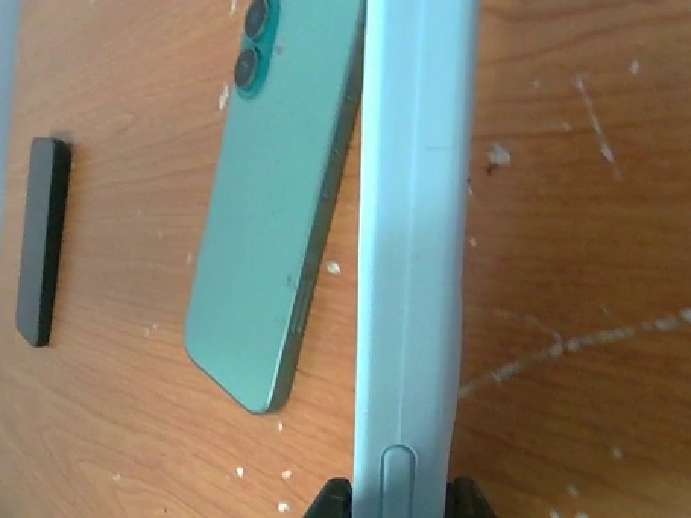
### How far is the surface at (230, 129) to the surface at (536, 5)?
13.1 cm

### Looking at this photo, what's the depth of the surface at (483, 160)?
14.9 cm

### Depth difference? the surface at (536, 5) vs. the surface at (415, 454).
7.2 cm

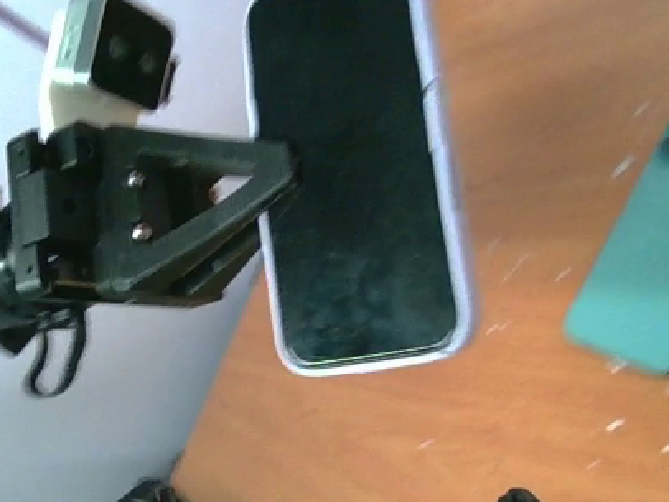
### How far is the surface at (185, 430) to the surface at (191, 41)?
45.6 cm

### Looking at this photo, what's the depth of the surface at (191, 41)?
76.1 cm

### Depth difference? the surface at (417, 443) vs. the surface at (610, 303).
7.3 cm

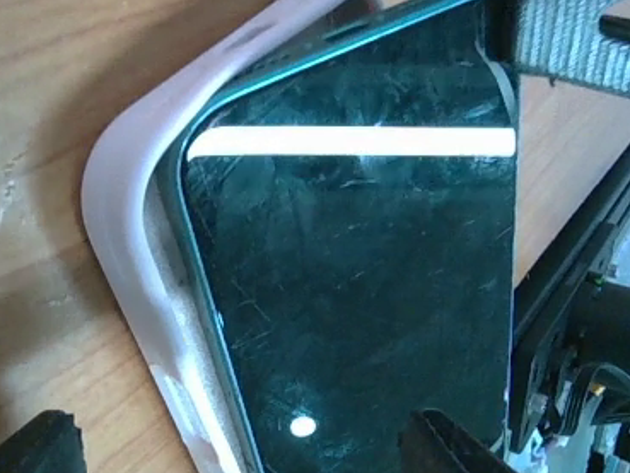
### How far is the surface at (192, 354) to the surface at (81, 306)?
2.0 cm

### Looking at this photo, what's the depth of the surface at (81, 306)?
9.9 cm

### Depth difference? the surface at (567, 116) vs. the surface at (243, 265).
24.5 cm

